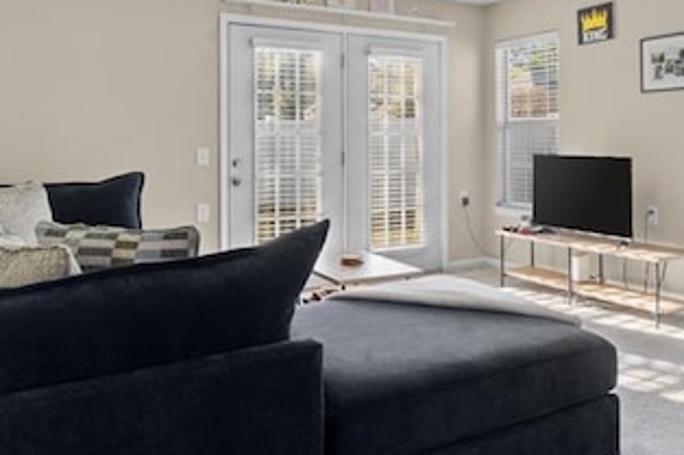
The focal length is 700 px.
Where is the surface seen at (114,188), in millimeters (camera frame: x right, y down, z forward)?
(-1392, -263, 4587)

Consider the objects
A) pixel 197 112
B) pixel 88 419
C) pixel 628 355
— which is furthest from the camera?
pixel 197 112

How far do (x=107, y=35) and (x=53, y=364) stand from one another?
374 cm

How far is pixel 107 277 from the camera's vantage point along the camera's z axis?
1.73m

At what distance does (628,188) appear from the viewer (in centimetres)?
458

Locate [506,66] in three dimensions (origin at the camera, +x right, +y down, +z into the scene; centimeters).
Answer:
(154, -150, 622)

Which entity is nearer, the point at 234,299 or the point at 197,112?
the point at 234,299

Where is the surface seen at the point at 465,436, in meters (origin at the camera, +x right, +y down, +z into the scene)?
(0.39, 0.65, 2.20)

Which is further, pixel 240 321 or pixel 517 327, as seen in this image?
pixel 517 327

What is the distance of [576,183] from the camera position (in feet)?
16.4

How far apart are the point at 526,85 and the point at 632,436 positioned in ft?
12.6

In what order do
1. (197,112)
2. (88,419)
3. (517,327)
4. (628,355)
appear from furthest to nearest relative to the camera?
1. (197,112)
2. (628,355)
3. (517,327)
4. (88,419)

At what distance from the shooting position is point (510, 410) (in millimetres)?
2261

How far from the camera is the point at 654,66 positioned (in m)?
4.63

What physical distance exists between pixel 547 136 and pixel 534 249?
100 centimetres

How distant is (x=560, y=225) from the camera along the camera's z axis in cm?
515

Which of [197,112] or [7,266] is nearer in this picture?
[7,266]

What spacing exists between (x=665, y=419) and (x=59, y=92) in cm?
412

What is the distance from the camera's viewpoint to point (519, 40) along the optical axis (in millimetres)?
5963

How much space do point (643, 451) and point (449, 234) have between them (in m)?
3.83

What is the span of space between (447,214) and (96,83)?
3.11 m

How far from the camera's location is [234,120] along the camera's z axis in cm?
534

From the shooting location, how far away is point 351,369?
2172 mm
